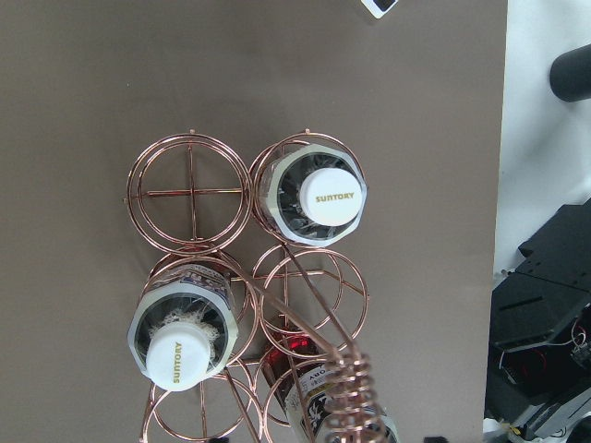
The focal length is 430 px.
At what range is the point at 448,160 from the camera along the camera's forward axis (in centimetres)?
47.1

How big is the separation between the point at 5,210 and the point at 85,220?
6.5 cm

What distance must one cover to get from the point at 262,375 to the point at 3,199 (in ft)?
0.954

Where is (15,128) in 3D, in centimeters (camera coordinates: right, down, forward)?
(-24.3, -8.3, 37.0)

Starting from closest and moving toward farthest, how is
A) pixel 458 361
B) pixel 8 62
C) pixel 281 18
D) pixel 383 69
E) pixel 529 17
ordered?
pixel 8 62
pixel 281 18
pixel 383 69
pixel 458 361
pixel 529 17

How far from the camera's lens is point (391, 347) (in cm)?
47.5

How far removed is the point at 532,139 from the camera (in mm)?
610

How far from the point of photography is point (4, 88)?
1.200 ft

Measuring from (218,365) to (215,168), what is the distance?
22.1 centimetres

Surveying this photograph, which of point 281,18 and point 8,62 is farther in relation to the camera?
point 281,18

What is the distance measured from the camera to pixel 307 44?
1.393 ft

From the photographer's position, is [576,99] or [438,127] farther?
[576,99]

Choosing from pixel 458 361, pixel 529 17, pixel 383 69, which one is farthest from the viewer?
pixel 529 17

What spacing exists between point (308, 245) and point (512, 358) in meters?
0.374

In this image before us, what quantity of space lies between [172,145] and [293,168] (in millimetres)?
189

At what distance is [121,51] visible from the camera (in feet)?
1.265

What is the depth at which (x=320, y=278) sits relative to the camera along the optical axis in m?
0.448

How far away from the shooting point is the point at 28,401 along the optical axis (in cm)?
39.1

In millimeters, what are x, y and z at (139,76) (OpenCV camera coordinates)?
(-142, -135, 391)

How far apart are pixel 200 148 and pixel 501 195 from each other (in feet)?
1.403

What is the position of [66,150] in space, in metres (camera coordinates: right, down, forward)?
(-0.204, -0.065, 0.381)

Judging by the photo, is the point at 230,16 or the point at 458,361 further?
the point at 458,361

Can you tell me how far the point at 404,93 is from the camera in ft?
1.484
